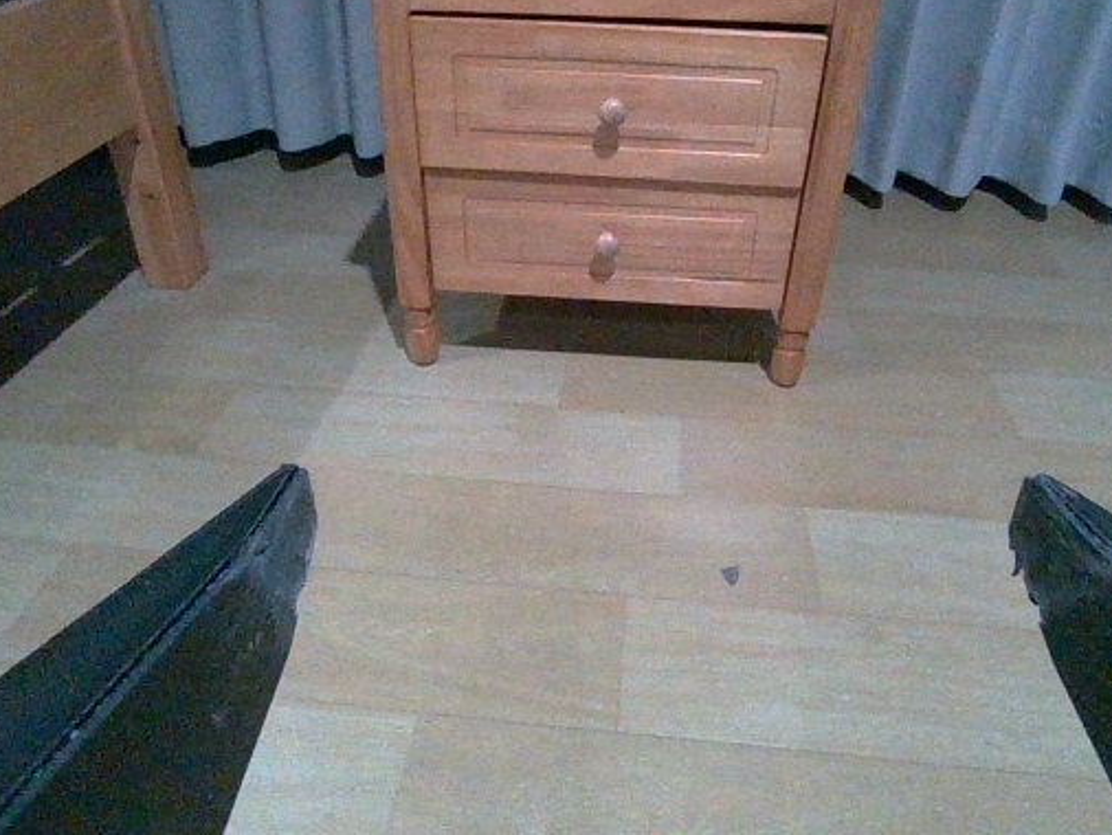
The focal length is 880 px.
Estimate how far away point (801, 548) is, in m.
0.78
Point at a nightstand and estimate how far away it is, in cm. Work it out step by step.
Location: (623, 60)
Endpoints: (383, 106), (853, 131)
Size in pixels = sqrt((853 - 383)**2 + (131 - 106)**2) = 471 px
Physical size ~ 43.0 cm
Distance = focal length * physical size / size in pixels = 880 * 43.0 / 471 = 80.3 cm
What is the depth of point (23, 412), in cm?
91.6
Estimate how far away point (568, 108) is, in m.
0.81
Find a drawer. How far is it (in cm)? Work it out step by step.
Location: (677, 104)
Endpoints: (416, 89), (814, 111)
Size in pixels = sqrt((814 - 416)**2 + (111 - 89)**2) = 399 px
Physical size ~ 36.4 cm
Distance = focal length * physical size / size in pixels = 880 * 36.4 / 399 = 80.3 cm
